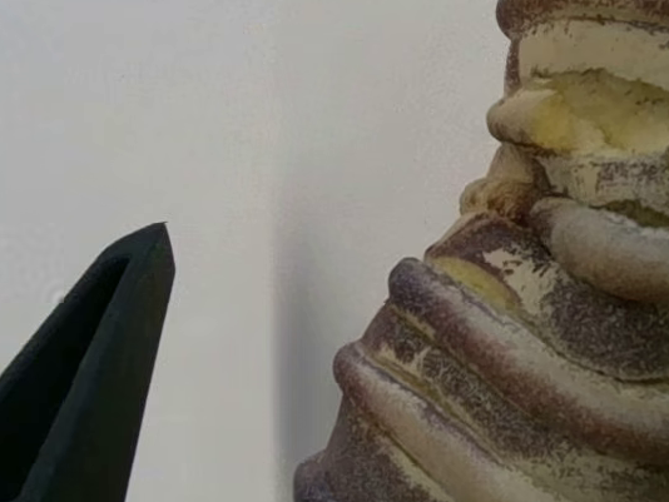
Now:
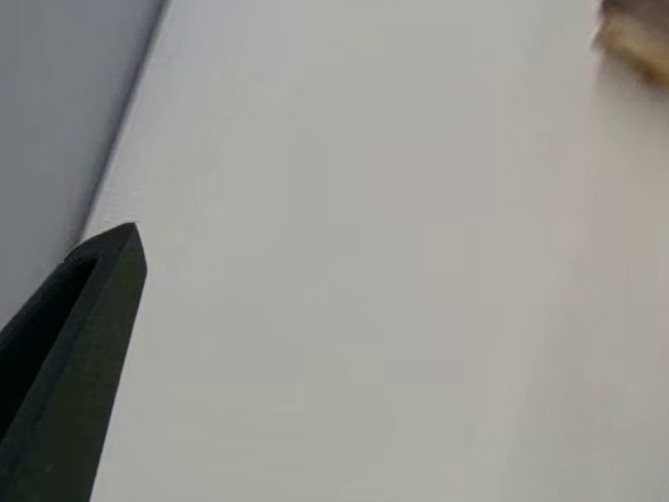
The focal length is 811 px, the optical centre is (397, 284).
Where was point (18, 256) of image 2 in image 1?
out of view
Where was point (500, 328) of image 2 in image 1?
out of view
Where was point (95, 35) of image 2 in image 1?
out of view
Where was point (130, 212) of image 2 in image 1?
out of view
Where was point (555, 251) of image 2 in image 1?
out of view
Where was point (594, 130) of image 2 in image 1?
out of view
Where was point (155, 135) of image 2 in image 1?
out of view
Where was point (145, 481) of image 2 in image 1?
out of view
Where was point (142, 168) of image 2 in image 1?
out of view
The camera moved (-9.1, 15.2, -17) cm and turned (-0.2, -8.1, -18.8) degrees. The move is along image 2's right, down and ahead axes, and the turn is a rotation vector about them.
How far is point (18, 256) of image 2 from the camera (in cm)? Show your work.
In image 1: out of view, so can't triangulate
Depth by eye ≈ 40.1 cm
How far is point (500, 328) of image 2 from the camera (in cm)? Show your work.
In image 1: out of view, so can't triangulate
Depth by eye ≈ 33.4 cm
